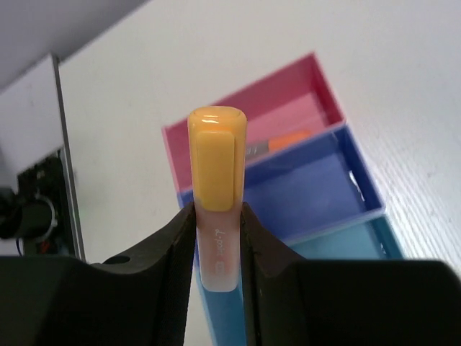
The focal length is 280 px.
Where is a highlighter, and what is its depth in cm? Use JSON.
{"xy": [217, 127], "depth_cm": 10.9}
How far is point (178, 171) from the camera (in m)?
0.285
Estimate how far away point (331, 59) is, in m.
0.314
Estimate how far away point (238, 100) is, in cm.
28.2
